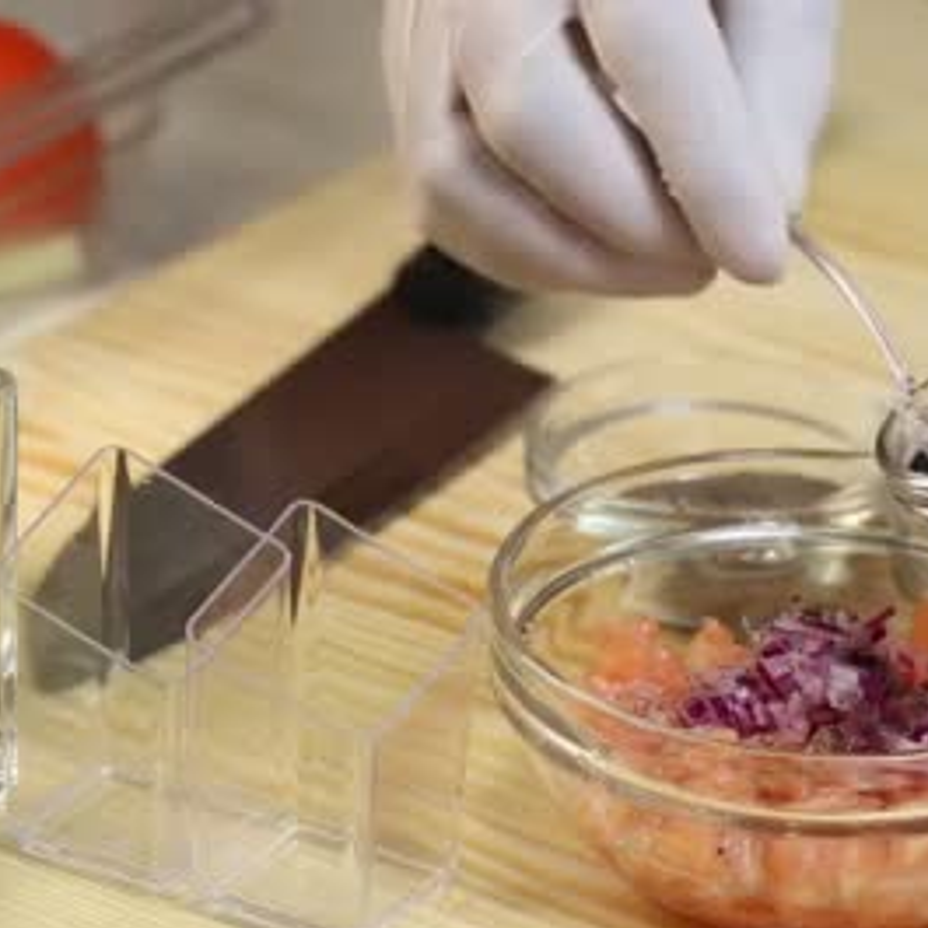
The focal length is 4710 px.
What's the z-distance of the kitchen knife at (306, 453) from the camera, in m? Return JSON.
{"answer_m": 1.106}
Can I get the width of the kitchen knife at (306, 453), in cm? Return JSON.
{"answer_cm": 4.1}
